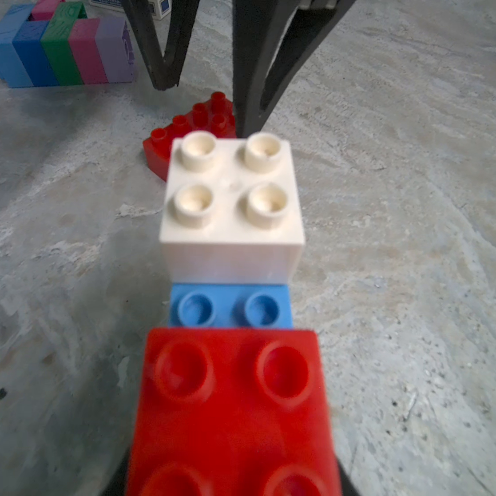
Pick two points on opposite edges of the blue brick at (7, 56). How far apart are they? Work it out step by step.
Physical size ~ 5.8 cm
Edge pixels: (7, 83), (8, 10)
Size in pixels = sqrt((8 - 7)**2 + (83 - 10)**2) = 73 px
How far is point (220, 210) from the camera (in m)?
0.069
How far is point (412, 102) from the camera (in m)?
0.221
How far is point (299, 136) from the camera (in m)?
0.200
